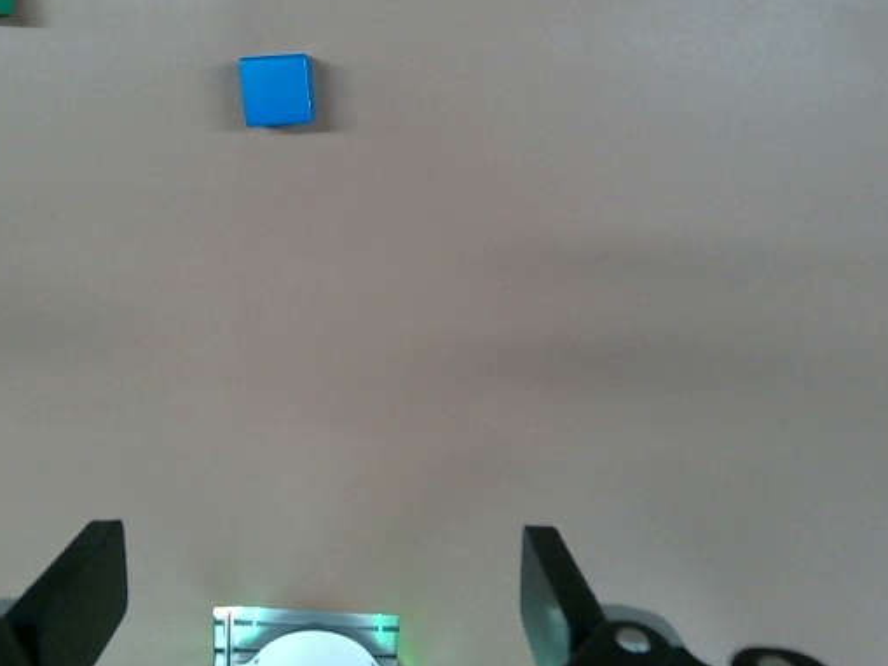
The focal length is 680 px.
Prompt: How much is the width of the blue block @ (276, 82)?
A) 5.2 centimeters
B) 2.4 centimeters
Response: A) 5.2 centimeters

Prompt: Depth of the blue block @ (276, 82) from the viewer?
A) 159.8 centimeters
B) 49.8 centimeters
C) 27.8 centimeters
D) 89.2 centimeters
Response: B) 49.8 centimeters

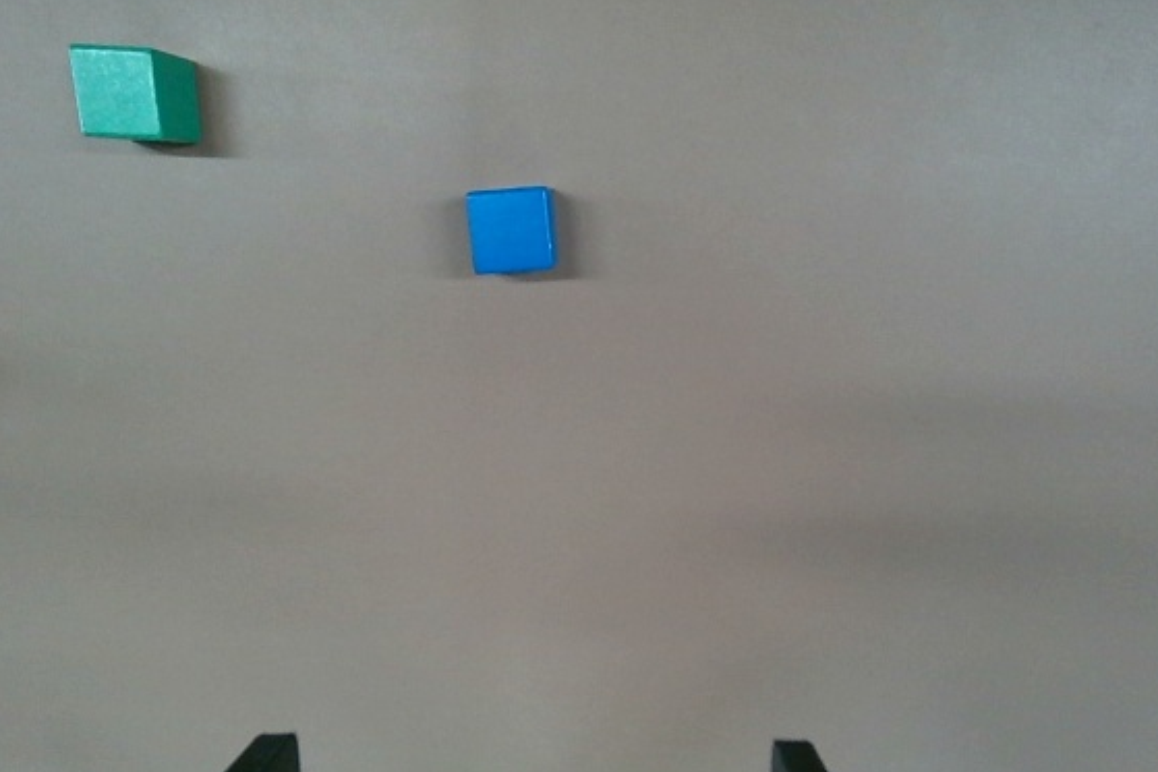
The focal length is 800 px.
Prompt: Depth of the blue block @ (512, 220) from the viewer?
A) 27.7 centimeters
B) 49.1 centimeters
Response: B) 49.1 centimeters

